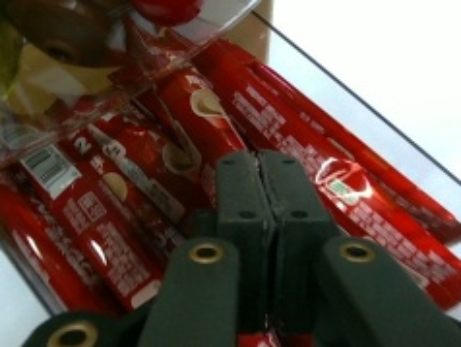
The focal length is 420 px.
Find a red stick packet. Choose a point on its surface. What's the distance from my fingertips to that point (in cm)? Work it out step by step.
Where the fingertips would meet: at (256, 183), depth ≈ 11.4 cm
Red stick packet: at (59, 264), depth ≈ 12.1 cm
Ahead = object depth - fingertip depth = 12.1 - 11.4 = 0.7 cm
Right of the fingertips ≈ -5.6 cm
Down from the fingertips ≈ 2.4 cm
Total distance = √(ahead² + right² + down²) = √(0.7² + (-5.6)² + 2.4²) = 6.1 cm
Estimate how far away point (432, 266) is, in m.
0.133
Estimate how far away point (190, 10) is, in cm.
8.9
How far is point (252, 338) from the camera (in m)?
0.115
